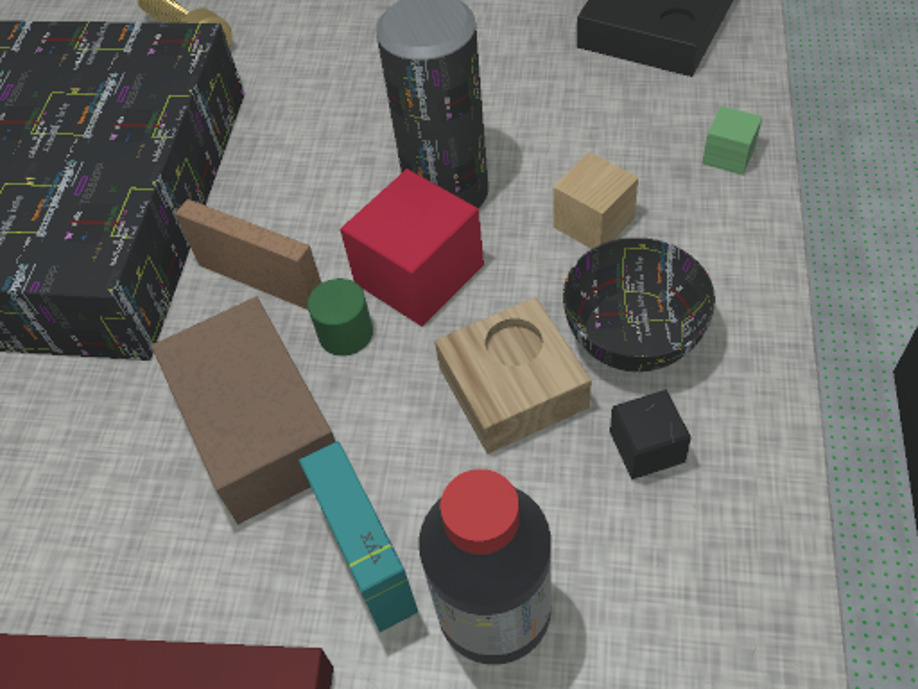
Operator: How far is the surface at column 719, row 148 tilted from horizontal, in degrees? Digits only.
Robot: 89
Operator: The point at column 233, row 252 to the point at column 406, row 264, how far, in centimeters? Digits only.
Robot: 11.0
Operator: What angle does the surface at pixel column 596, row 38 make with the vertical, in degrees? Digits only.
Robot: 0
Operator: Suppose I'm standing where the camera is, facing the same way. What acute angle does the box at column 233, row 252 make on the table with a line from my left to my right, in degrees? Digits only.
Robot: 28
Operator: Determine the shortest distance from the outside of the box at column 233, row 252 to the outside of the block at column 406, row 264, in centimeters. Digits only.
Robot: 1.9
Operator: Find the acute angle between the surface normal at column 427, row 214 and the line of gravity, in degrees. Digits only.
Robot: 0
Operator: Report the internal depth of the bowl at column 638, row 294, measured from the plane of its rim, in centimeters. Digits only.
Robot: 3.2
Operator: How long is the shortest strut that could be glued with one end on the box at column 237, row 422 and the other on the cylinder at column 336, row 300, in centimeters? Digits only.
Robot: 2.1
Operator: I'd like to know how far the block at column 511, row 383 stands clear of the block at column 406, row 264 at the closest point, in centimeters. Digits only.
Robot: 3.0
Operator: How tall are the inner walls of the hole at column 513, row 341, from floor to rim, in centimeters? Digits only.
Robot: 0.8
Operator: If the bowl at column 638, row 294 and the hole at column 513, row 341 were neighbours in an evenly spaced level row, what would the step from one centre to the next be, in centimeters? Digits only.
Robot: 7.0
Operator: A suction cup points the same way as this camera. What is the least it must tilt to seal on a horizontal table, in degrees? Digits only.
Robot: 35
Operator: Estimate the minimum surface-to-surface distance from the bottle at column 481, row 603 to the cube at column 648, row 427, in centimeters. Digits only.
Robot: 6.9
